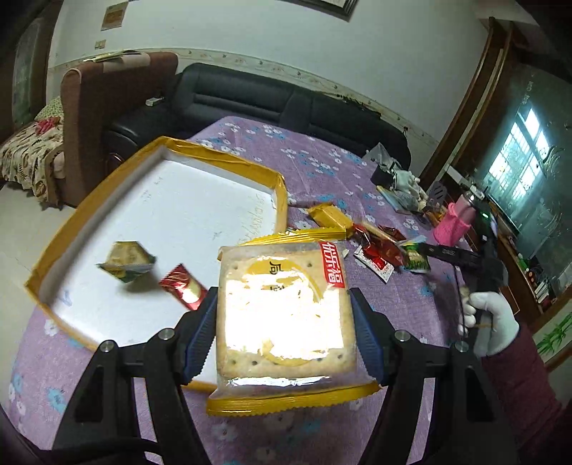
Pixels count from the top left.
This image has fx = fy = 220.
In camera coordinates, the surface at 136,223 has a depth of 222 millimeters.
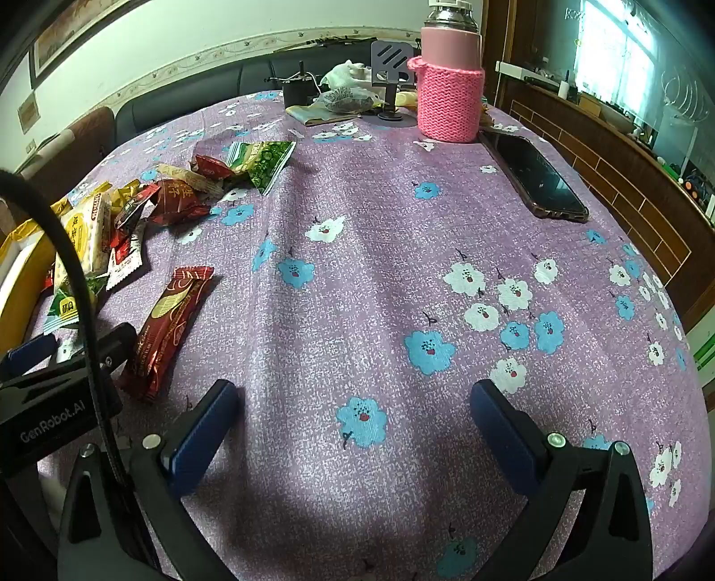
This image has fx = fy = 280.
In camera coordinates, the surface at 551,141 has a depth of 672 millimeters.
